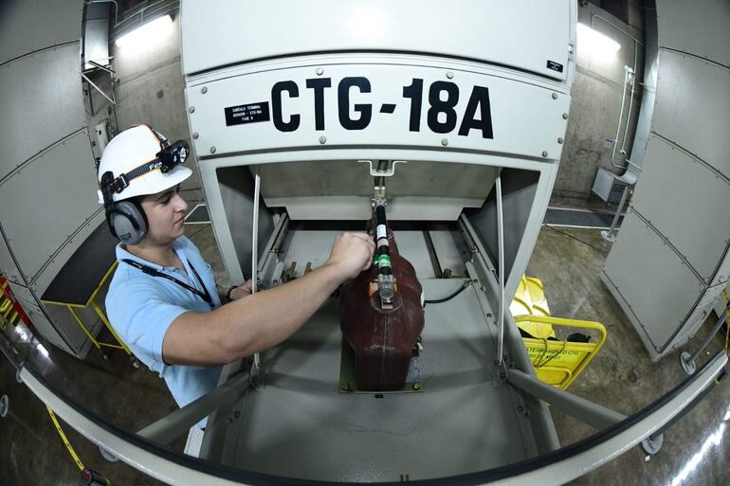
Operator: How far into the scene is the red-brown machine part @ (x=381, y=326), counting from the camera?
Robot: 1.067 metres
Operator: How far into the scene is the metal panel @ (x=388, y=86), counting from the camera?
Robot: 1.101 metres
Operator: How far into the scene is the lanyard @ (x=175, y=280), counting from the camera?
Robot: 1.135 metres
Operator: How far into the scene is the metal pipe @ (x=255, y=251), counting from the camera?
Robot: 1.319 metres
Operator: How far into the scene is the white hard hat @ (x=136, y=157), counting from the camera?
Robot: 1.058 metres
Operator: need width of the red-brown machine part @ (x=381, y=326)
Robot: 0.259 metres
